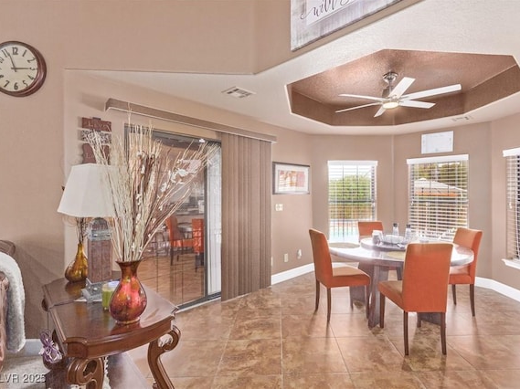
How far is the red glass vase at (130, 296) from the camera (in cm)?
140.4
